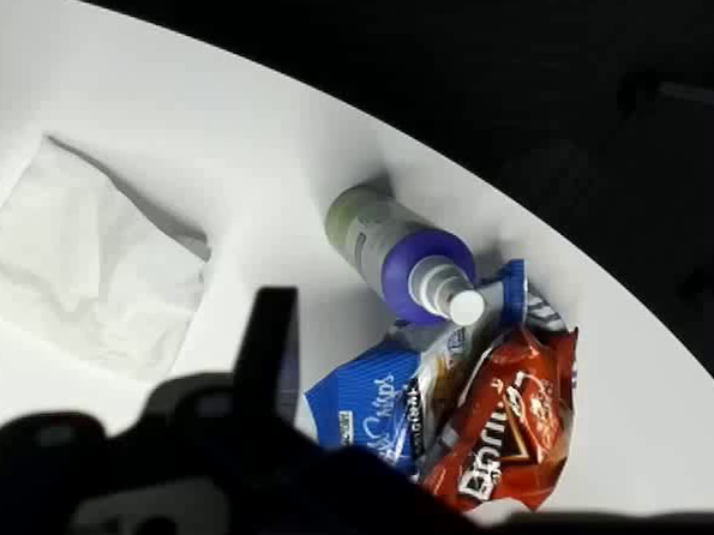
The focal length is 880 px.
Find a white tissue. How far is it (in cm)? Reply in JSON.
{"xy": [77, 271], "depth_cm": 52.8}
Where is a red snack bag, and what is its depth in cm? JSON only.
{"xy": [509, 427], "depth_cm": 55.1}
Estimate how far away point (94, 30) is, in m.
0.517
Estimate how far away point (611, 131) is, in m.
1.517
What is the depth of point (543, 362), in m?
0.553
